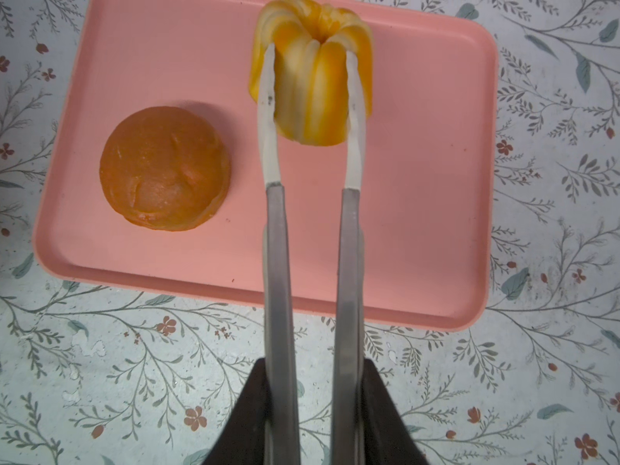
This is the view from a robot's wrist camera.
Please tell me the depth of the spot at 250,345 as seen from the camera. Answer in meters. 0.22 m
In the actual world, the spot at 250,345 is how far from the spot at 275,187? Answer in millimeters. 169 mm
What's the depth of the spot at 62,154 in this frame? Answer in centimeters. 23 cm
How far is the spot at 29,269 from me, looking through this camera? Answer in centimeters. 23 cm
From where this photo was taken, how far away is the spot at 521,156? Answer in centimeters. 24 cm
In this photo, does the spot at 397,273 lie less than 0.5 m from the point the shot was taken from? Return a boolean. true
